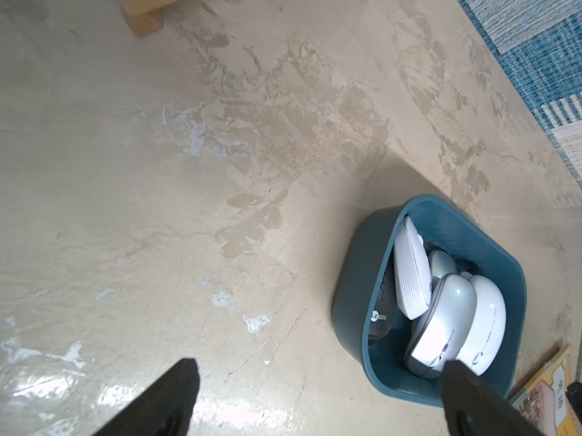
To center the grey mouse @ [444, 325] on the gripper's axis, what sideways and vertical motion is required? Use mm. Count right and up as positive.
127, -122
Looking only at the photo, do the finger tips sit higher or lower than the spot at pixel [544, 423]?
higher
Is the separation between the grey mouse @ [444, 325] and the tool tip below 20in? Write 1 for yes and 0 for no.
1
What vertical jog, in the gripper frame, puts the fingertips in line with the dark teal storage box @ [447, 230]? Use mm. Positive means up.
-44
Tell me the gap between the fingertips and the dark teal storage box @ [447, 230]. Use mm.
235
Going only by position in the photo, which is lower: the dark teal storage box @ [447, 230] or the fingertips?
the fingertips
